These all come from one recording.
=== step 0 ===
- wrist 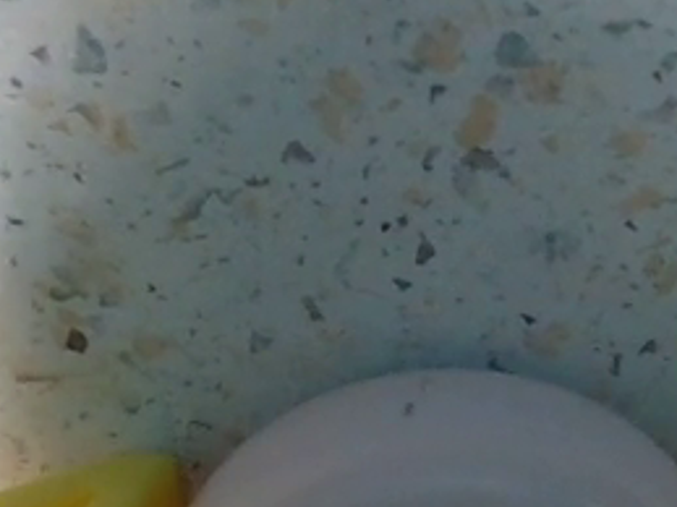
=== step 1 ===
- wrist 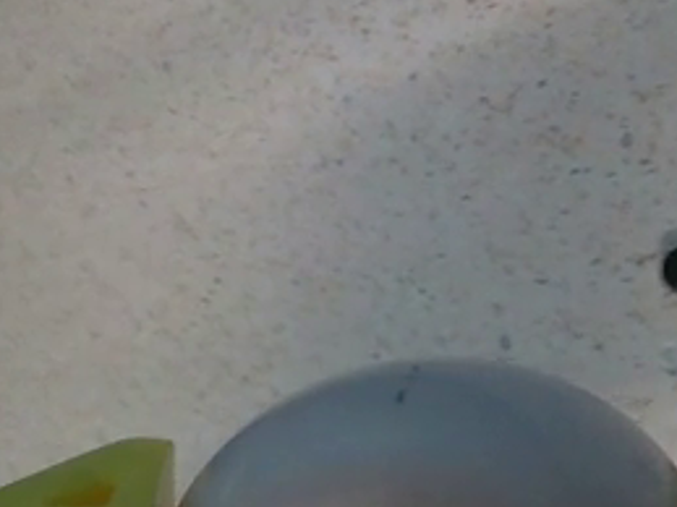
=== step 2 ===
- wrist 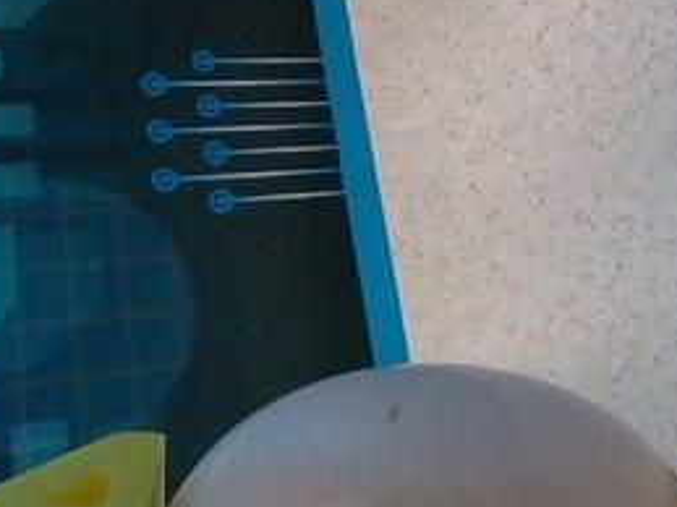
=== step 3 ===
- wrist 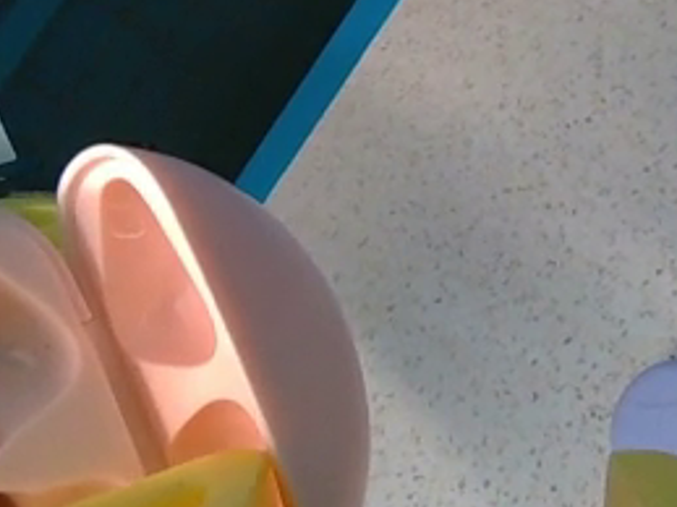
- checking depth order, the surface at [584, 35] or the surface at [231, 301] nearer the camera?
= surface at [231, 301]
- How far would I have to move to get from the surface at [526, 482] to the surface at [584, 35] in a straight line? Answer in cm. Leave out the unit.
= 22.8
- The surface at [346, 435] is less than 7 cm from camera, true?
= Nope
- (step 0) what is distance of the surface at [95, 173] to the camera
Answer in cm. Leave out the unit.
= 8.3
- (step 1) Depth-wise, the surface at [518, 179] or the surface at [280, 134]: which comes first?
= surface at [518, 179]
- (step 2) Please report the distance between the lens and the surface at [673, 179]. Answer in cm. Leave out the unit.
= 43.7
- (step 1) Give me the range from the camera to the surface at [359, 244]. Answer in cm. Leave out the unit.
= 41.5
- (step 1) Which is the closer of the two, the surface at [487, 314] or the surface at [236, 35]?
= surface at [487, 314]
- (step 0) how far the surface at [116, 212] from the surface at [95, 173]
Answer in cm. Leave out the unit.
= 0.4
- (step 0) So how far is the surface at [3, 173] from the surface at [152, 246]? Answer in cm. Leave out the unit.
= 1.3
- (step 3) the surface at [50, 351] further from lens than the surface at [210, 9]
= Nope
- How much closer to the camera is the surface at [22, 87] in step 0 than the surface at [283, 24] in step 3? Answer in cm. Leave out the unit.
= 66.0
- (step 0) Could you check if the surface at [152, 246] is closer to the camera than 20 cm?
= Yep
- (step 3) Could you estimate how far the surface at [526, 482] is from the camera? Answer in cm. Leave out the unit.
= 41.9
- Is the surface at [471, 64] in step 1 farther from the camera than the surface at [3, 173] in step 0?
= Yep
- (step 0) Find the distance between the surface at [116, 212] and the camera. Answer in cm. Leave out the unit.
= 8.5
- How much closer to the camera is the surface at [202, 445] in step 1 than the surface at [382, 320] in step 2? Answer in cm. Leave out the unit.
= 26.2
